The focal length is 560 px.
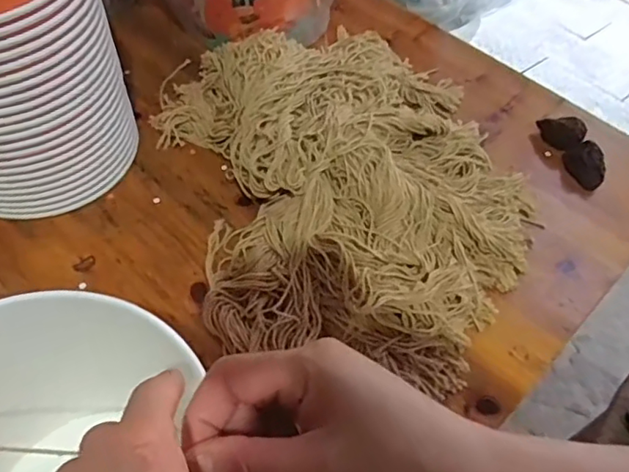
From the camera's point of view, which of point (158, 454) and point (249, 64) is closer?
point (158, 454)

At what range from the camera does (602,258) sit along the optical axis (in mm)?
468

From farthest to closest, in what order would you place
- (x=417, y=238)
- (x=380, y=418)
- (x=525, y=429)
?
(x=525, y=429)
(x=417, y=238)
(x=380, y=418)

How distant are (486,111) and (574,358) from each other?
799 mm

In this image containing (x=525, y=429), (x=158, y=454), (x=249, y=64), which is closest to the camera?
(x=158, y=454)

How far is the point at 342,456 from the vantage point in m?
0.216

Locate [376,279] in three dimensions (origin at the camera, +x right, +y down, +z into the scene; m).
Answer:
(0.044, 0.031, 0.399)

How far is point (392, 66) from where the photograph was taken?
1.878 feet

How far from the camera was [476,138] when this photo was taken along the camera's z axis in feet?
1.722

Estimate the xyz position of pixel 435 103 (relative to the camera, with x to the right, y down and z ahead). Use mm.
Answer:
(122, -134, 567)

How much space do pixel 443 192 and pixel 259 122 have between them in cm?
16.1

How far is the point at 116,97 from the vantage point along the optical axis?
0.480 metres

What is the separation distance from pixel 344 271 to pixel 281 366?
0.183 metres

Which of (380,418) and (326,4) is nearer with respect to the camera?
(380,418)

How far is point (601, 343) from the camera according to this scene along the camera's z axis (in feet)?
3.865

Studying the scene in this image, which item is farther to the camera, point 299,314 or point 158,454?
point 299,314

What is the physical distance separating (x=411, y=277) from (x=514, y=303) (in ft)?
0.320

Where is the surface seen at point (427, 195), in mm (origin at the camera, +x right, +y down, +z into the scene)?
(89, -32, 441)

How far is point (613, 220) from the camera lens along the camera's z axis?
0.498 metres

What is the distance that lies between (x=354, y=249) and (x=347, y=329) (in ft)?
0.196

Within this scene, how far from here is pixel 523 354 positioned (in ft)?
1.371

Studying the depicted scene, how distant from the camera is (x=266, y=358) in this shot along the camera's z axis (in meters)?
0.230

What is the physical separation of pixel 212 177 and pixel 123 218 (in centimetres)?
8.4
